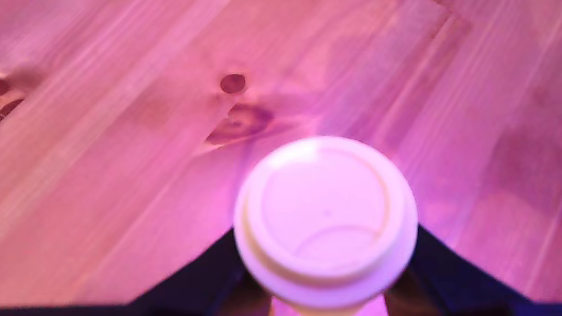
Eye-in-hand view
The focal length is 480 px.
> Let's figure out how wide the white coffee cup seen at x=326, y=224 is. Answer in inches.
Something like 1.3 in.
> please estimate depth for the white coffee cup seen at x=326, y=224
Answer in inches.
I'd estimate 3.3 in.
